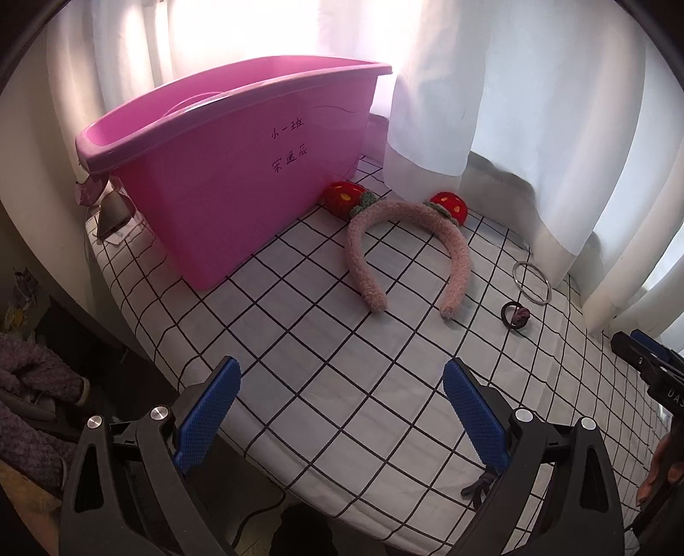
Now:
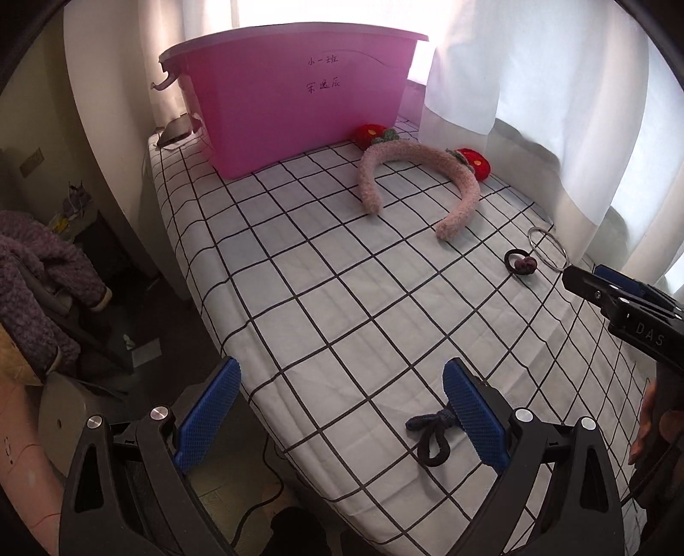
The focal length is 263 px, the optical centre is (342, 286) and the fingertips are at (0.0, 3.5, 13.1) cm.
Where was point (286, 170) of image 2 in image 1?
[264, 266]
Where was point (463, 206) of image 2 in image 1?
[460, 278]
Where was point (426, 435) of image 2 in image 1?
[476, 495]
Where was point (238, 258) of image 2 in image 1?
[266, 403]
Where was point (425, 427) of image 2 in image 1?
[474, 491]
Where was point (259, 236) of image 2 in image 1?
[273, 369]
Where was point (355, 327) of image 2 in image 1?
[402, 438]
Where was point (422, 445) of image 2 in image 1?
[475, 501]
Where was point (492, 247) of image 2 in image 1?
[488, 307]
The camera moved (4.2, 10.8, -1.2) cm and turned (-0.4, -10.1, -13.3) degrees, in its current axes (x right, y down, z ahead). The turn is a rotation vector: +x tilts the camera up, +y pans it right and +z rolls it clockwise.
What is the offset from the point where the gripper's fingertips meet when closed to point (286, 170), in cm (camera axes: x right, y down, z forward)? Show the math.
Same point in image 1: (264, 266)
Lens distortion: too large to triangulate
Depth by eye ≈ 30.5 cm
Right of the camera ≈ -7.1 cm
Down from the camera ≈ -14.7 cm
Offset = (right, down, depth) − fingertips = (-7.1, -14.7, 30.5) − (0.0, 3.5, 13.1) = (-7.1, -18.2, 17.4) cm
Between the fingers? no
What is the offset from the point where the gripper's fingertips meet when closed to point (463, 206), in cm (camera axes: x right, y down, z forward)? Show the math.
Same point in image 1: (460, 278)
Lens distortion: too large to triangulate
Depth by eye ≈ 24.7 cm
Right of the camera ≈ 12.7 cm
Down from the camera ≈ -8.4 cm
Offset = (right, down, depth) − fingertips = (12.7, -8.4, 24.7) − (0.0, 3.5, 13.1) = (12.7, -11.9, 11.6) cm
Between the fingers? no
